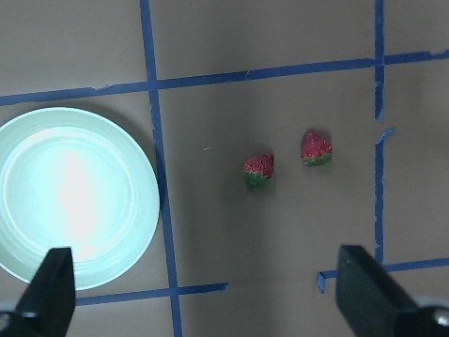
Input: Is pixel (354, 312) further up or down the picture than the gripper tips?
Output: In the picture, pixel (354, 312) appears further down.
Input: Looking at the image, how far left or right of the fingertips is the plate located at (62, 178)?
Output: It comes to 13.5 cm left.
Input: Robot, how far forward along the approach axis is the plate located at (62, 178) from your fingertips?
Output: Around 30.0 cm forward.
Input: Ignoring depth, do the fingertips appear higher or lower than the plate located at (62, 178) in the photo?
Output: In the photo, the fingertips appear lower than the plate located at (62, 178).
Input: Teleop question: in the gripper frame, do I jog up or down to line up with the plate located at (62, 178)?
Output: You'd move down.
